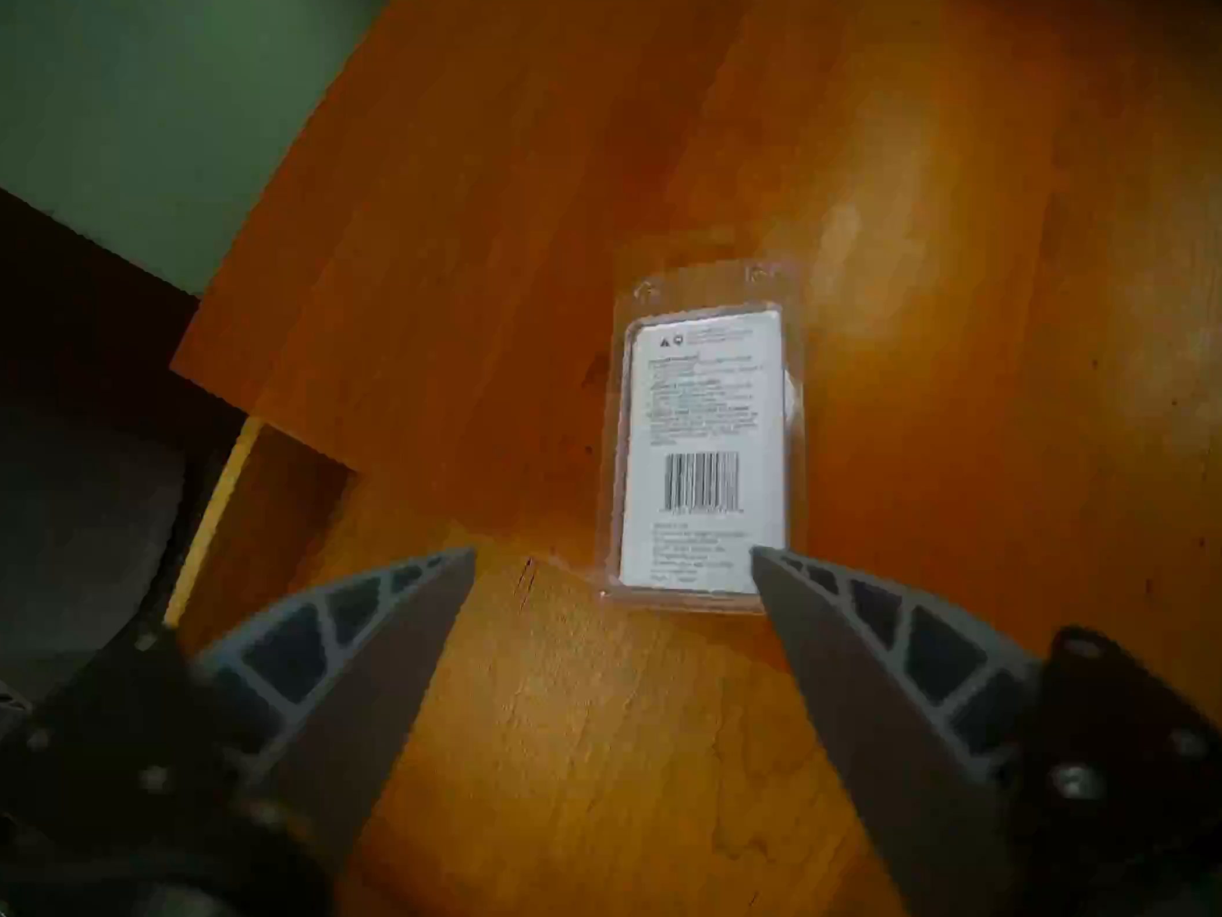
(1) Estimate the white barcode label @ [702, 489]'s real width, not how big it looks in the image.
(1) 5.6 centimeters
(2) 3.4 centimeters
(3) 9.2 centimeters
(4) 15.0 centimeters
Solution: 1
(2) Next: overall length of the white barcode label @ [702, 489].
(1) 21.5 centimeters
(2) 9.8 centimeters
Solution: 2
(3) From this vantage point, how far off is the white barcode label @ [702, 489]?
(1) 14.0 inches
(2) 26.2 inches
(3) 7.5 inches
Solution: 3
